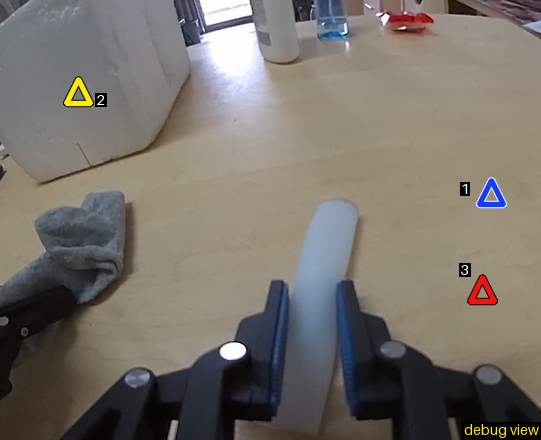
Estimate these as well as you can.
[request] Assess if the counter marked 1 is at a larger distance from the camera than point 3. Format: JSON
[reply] {"estimate": true}
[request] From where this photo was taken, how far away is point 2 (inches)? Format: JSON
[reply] {"estimate_in": 7.9}
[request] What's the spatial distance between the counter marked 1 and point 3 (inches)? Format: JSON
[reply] {"estimate_in": 2.6}
